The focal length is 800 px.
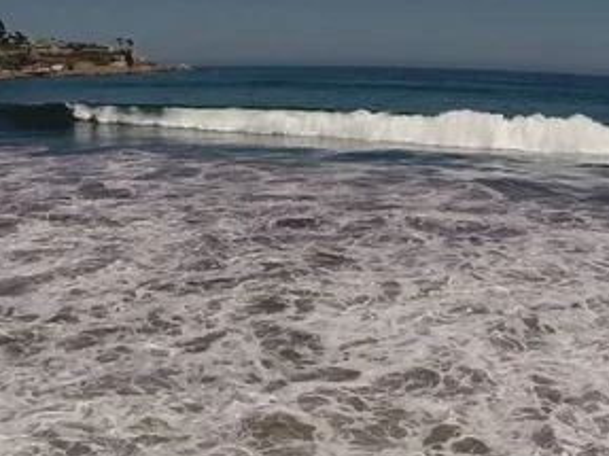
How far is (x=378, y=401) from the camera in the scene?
8.72 meters

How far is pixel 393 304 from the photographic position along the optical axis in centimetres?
1176

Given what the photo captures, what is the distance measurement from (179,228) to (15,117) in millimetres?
27449

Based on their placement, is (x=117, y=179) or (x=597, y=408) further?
(x=117, y=179)

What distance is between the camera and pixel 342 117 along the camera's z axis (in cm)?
3763

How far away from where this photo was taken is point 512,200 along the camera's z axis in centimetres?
1963

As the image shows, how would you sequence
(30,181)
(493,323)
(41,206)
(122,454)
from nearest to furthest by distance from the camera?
(122,454)
(493,323)
(41,206)
(30,181)

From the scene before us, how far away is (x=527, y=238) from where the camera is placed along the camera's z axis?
15631mm

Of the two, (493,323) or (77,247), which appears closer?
(493,323)

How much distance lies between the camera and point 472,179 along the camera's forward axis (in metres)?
22.9

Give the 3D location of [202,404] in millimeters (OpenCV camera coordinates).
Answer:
(-1108, 1919, 8681)

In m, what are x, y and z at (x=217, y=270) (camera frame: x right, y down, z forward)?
(-1.45, 0.71, 13.37)

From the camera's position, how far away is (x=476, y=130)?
112 feet

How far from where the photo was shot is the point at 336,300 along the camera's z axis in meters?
11.9

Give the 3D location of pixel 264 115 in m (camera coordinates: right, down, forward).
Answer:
(-2.01, -5.63, 40.29)

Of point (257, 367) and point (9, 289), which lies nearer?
point (257, 367)

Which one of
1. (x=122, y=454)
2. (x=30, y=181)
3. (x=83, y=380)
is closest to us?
(x=122, y=454)

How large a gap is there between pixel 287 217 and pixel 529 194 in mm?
7023

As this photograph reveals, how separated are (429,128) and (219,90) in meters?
41.2

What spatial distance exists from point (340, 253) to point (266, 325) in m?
3.70

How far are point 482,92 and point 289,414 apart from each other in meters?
62.4

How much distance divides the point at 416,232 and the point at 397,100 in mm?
42032

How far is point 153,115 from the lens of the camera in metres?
43.5
